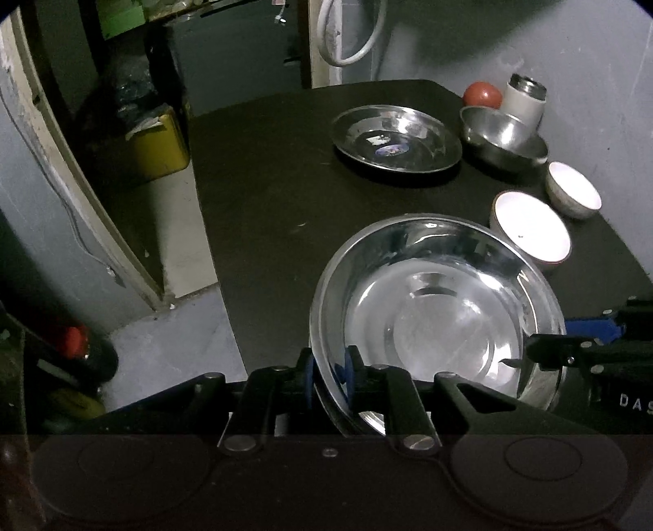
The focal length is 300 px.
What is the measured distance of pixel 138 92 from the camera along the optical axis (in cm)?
106.3

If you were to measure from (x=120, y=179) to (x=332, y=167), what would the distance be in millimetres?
1592

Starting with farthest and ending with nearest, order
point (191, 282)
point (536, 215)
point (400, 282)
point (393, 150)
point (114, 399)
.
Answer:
point (191, 282), point (114, 399), point (393, 150), point (536, 215), point (400, 282)

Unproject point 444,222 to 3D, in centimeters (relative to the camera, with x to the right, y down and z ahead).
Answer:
(7.6, -3.8, 19.1)

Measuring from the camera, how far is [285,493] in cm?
4.4

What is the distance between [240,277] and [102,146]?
5.090 feet

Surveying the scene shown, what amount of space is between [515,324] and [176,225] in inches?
55.86

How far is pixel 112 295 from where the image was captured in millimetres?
875

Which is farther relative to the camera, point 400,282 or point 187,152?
point 187,152

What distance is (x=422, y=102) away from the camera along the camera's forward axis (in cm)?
42.9

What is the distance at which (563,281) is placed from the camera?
0.782ft

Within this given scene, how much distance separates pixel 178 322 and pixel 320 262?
972 millimetres

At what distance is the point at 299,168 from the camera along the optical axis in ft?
1.038

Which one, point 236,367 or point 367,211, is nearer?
point 367,211

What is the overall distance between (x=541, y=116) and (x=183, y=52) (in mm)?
995

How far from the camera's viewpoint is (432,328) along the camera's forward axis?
189 millimetres

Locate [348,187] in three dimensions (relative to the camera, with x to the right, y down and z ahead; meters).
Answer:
(0.018, -0.094, 0.299)

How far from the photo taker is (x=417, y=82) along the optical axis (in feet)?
1.601

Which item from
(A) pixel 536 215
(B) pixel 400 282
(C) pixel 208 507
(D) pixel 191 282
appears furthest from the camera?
(D) pixel 191 282

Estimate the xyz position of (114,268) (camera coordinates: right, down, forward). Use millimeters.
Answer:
(-696, -37, 804)

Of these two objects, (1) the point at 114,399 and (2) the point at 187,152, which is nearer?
(1) the point at 114,399

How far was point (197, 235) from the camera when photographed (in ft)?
4.080

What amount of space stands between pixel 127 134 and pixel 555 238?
168.6 cm
